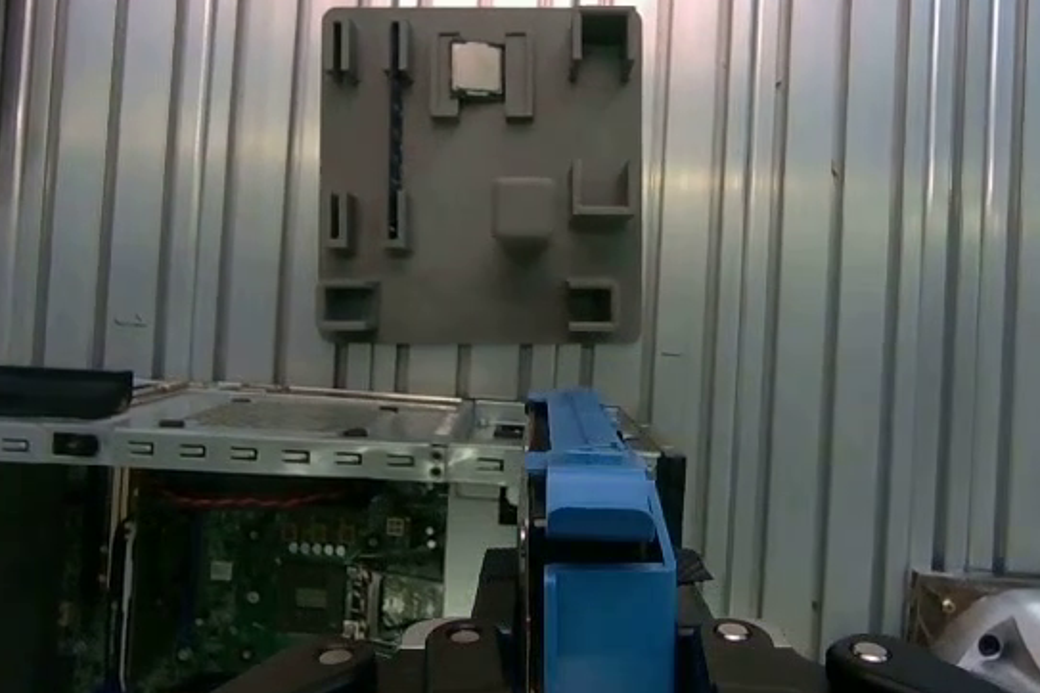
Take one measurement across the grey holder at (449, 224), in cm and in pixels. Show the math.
Physical span ≈ 21.3 cm
Edge pixels: (478, 10), (478, 341)
Apparent span = 341 - 10 = 331 px
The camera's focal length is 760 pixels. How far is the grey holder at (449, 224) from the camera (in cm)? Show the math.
Depth = focal length · physical span / apparent span = 760 · 21.3 / 331 = 48.9 cm
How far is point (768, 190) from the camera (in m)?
0.495
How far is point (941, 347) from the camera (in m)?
0.492
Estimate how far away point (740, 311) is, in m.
0.494
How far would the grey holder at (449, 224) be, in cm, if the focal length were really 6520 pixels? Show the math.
Depth = focal length · physical span / apparent span = 6520 · 21.3 / 331 = 419.6 cm
